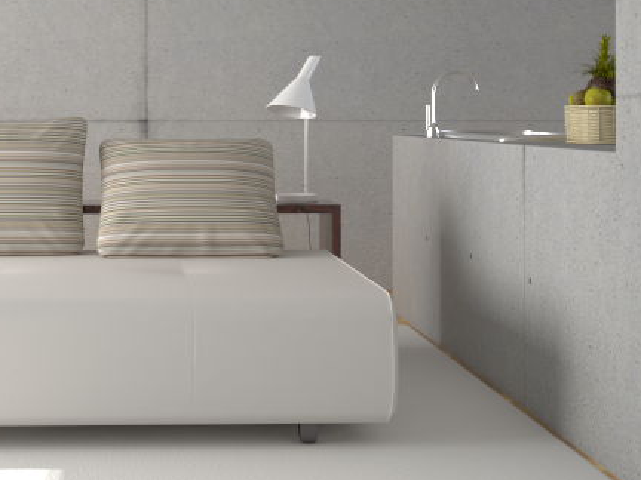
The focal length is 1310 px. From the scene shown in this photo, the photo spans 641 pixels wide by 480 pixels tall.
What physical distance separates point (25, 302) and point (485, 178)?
2.19m

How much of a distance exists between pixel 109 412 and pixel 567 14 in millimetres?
5198

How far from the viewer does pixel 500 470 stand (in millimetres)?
4339

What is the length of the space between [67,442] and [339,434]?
3.13 feet

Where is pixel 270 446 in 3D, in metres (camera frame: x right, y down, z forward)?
(-0.17, 0.70, 4.55)

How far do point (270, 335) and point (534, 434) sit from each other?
1047mm

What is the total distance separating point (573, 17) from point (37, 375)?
17.5 feet

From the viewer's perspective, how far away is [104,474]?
163 inches

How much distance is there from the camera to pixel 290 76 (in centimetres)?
838

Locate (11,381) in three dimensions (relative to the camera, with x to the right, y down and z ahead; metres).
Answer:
(-1.03, 0.47, 4.35)

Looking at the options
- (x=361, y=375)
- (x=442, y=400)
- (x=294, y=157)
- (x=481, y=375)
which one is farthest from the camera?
(x=294, y=157)

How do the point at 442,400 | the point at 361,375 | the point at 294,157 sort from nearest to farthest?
1. the point at 361,375
2. the point at 442,400
3. the point at 294,157

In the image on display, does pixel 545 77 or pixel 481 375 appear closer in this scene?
pixel 481 375

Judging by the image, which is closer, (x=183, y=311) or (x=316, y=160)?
(x=183, y=311)

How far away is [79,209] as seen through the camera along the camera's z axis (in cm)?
570

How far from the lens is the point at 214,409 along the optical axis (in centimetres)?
445

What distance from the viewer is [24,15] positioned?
319 inches

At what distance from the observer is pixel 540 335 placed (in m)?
5.00

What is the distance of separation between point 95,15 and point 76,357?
13.9 feet

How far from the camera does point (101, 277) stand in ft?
16.0

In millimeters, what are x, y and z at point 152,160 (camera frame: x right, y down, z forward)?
(-744, -349, 5770)

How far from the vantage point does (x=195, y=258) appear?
18.3ft

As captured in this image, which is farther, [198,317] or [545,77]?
[545,77]
